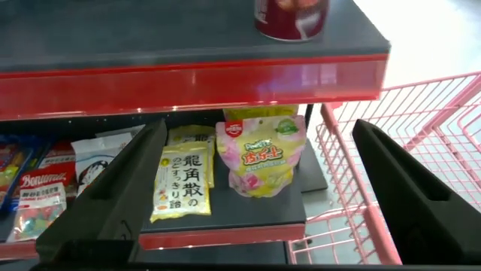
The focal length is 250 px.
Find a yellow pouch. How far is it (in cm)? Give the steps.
Location: (262, 153)
Opposite edges: (221, 157), (300, 154)
Span in pixels = √((300 − 221)² + (157 − 154)²) = 79 px
Real span ≈ 15.6 cm
Distance from the camera = focal length × real span ÷ span in pixels = 250 × 15.6 ÷ 79 = 49.4 cm
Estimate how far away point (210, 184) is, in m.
0.582
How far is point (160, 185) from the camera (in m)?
0.562
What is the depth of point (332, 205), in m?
1.078
